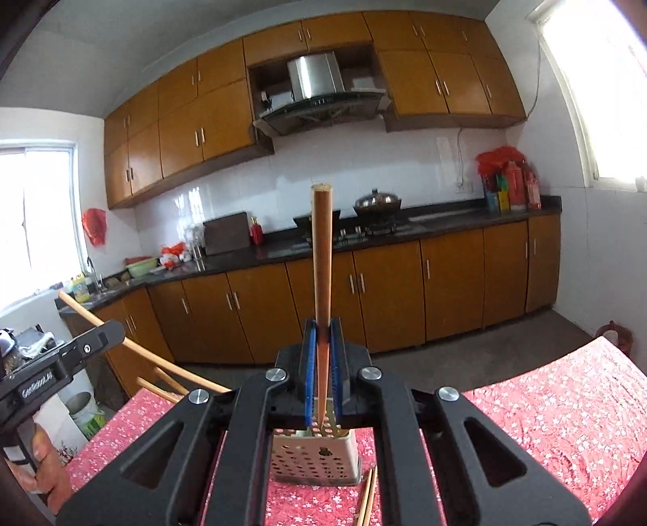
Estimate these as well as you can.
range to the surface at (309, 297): 140.2 cm
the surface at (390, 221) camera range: 151.2 cm
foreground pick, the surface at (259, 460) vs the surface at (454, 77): the surface at (259, 460)
